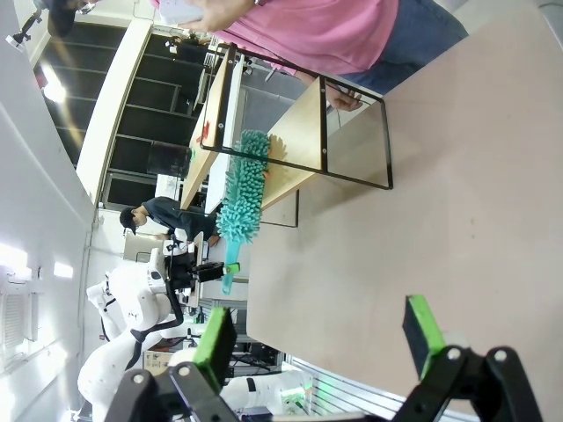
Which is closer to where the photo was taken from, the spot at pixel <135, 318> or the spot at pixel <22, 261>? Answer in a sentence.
In the comparison between the spot at pixel <135, 318> and the spot at pixel <22, 261>, the closer to the camera is the spot at pixel <135, 318>.

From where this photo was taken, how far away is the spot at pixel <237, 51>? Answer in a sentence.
Relative to the camera, the spot at pixel <237, 51> sits at a depth of 47.2 cm.

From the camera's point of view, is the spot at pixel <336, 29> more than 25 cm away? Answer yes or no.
Yes

